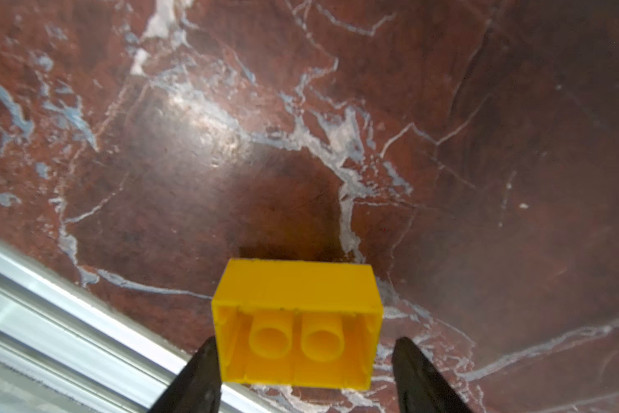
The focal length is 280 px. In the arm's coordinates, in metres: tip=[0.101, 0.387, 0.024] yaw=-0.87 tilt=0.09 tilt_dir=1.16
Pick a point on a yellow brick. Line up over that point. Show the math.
Yellow brick: pixel (296, 288)
Going straight down, the gripper lands at: (308, 347)
Error right in the picture ≈ -0.003 m
Error up in the picture ≈ 0.022 m
Picture right, in the arm's axes = (cos(yaw), sin(yaw)) = (cos(-0.87), sin(-0.87)) = (0.645, -0.764)
Picture up, in the arm's axes = (-sin(yaw), cos(yaw)) = (0.764, 0.645)
Move = error right * picture right + error up * picture up = -0.003 * (0.645, -0.764) + 0.022 * (0.764, 0.645) = (0.015, 0.016) m
New position = tip + move = (0.101, 0.387) + (0.015, 0.016) = (0.116, 0.403) m
Length of the move = sqrt(0.015^2 + 0.016^2) = 0.022 m
Lined up already (within 0.02 m)? 0.022 >= 0.02, so no
